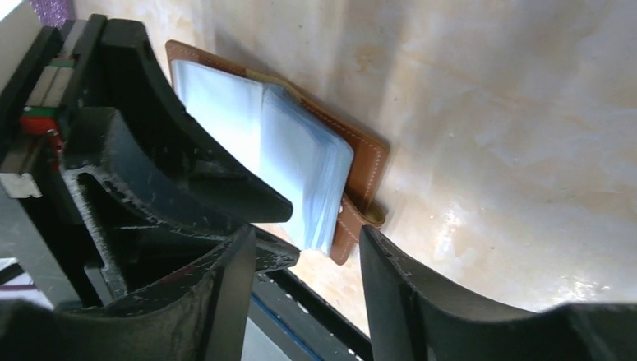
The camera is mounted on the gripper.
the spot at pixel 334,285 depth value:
11 inches
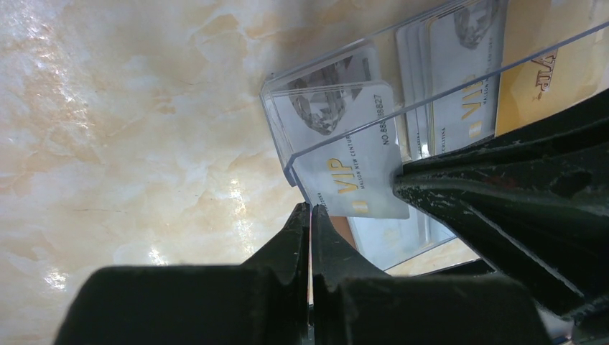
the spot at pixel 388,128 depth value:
5 inches
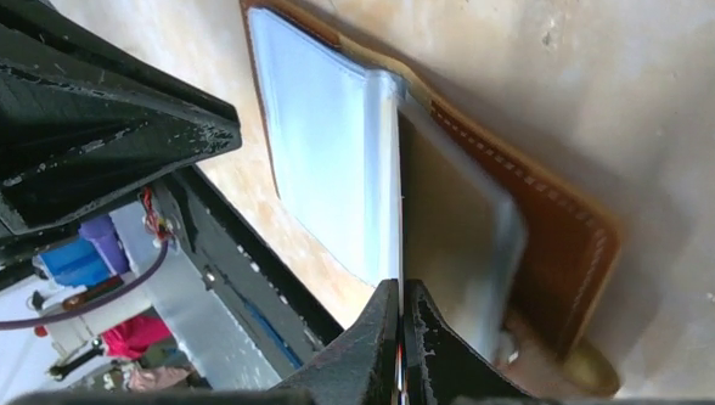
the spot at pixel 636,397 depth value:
5 inches
